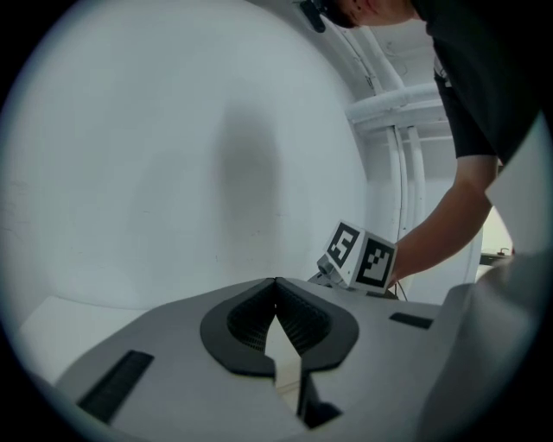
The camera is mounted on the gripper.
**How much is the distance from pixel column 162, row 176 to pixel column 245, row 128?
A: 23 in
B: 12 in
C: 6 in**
B

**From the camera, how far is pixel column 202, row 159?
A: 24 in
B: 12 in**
B

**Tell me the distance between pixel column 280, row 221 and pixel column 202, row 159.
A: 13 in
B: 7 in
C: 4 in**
A

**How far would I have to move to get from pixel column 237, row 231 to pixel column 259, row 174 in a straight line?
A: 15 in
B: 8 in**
B

